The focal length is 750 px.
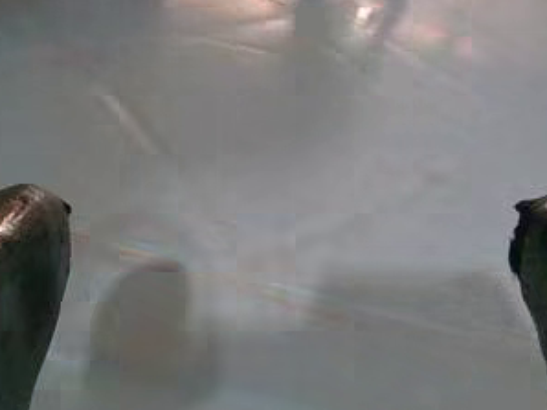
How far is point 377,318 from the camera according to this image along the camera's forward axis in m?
0.18

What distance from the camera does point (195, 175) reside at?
0.681 feet

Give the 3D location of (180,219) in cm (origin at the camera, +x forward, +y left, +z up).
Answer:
(19.0, 2.5, -0.4)

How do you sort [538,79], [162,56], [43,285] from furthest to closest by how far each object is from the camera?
1. [538,79]
2. [162,56]
3. [43,285]

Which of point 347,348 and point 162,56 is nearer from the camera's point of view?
point 347,348

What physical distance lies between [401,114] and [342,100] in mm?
22

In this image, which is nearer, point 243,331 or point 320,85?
point 243,331

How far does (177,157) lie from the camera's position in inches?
8.39

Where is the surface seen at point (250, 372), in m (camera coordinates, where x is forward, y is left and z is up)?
(0.160, 0.006, -0.036)

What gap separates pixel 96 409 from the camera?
0.15 m

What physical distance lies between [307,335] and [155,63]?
0.13 meters

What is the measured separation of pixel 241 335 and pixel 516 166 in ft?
0.44

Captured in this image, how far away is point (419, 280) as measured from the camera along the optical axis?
193 millimetres

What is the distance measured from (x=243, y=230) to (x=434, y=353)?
56mm

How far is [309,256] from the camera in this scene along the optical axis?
0.626 feet

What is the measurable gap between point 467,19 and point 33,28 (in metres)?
0.23

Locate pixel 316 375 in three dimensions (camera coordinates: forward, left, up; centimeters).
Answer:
(16.3, -0.9, -3.7)

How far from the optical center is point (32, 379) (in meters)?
0.09

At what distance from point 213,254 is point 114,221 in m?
0.03

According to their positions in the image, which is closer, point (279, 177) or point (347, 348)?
point (347, 348)

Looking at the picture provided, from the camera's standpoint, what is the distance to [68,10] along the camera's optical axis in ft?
0.91

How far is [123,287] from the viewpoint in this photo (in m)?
0.17

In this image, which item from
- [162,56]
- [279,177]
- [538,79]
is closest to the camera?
[279,177]
